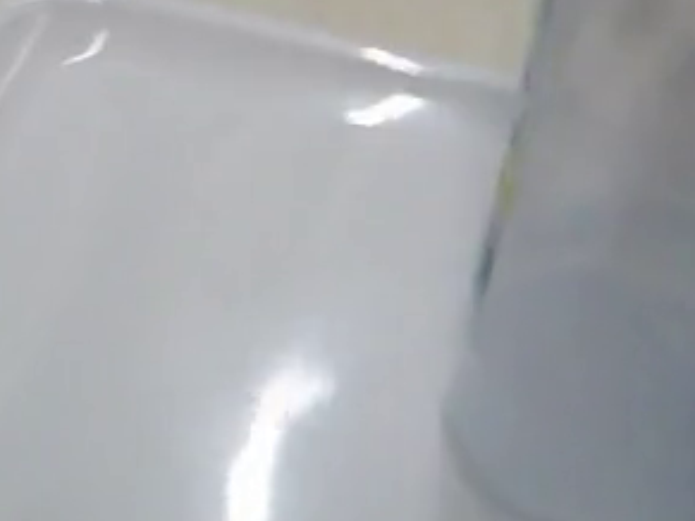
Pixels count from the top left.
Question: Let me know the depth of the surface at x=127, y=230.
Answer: 23.2 cm.

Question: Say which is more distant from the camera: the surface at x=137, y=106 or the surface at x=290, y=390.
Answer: The surface at x=137, y=106.

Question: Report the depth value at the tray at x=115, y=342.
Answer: 21.3 cm.

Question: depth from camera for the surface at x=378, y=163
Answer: 25.4 cm.

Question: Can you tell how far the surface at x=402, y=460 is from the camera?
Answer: 20.4 cm.

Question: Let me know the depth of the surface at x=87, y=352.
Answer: 21.1 cm.

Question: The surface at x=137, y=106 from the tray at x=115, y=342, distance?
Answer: 6.6 cm.

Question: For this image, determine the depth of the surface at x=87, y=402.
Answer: 20.4 cm.

